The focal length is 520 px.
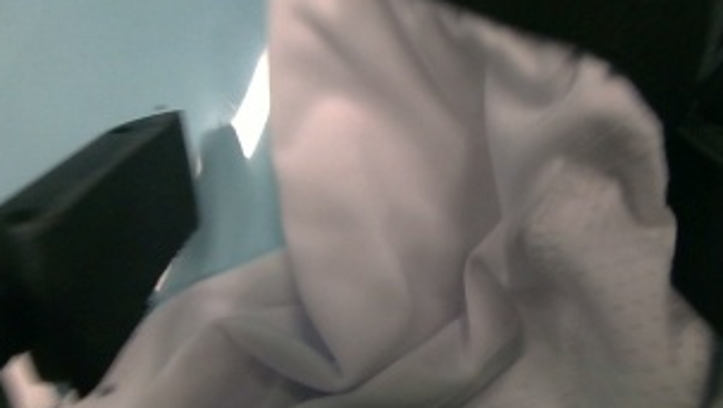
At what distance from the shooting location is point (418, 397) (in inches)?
3.32

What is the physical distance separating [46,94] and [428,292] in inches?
3.35

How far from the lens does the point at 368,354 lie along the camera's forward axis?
8.9 centimetres

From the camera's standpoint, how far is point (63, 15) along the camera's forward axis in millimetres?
103

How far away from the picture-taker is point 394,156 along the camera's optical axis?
0.293ft

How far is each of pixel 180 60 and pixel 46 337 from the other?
6.0cm

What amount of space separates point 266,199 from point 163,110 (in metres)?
0.029

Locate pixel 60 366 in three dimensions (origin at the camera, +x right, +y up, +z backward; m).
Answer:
(-0.038, -0.020, -0.066)

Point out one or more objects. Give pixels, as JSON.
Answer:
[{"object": "crumpled white mesh cloth", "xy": [442, 258]}]

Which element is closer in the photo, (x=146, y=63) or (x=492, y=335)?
(x=492, y=335)

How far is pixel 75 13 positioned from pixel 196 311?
0.210 ft

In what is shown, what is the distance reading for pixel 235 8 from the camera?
10.3 cm

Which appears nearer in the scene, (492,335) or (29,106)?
(492,335)

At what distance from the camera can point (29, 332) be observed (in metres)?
0.064

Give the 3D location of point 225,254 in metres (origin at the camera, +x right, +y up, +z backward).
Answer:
(-0.025, -0.009, -0.097)

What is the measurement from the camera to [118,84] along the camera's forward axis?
10.5cm

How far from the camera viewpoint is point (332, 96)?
8.9 cm
